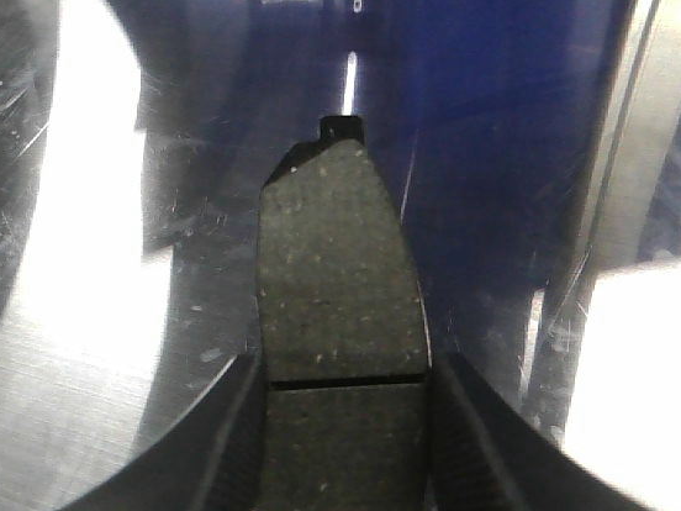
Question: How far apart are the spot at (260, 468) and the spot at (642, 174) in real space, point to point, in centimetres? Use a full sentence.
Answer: Measured in 3D, the distance from the spot at (260, 468) to the spot at (642, 174) is 27.5 centimetres.

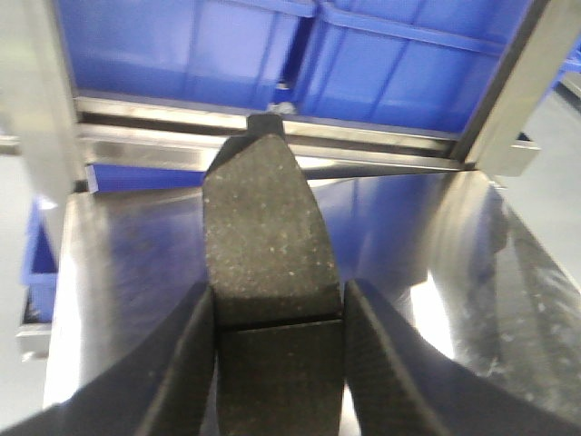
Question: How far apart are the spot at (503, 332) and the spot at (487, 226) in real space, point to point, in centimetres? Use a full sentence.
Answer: Measured in 3D, the distance from the spot at (503, 332) to the spot at (487, 226) is 17.3 centimetres.

